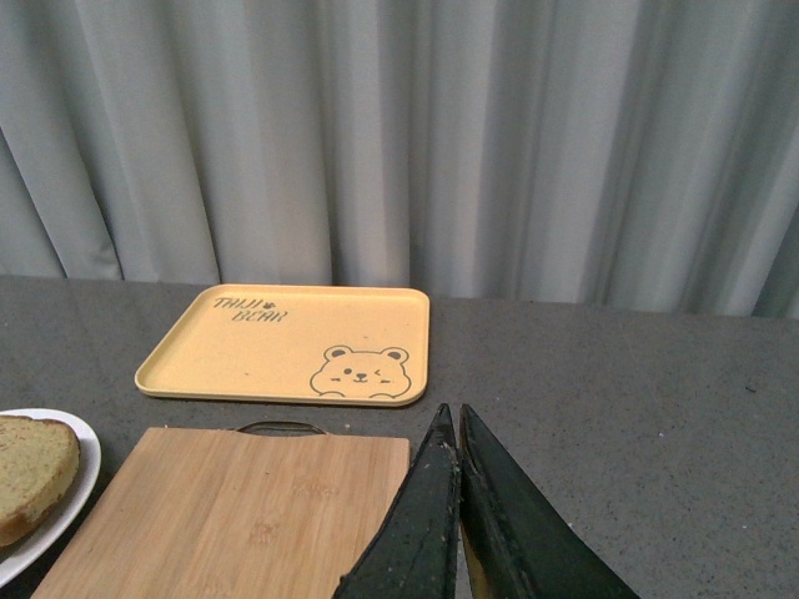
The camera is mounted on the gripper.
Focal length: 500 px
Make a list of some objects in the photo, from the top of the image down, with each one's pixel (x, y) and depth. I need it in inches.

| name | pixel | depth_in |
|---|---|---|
| gray curtain | [643, 155] | 24.0 |
| yellow tray | [245, 342] | 23.6 |
| bread slice | [39, 458] | 14.5 |
| white plate | [83, 473] | 15.4 |
| wooden cutting board | [190, 513] | 14.8 |

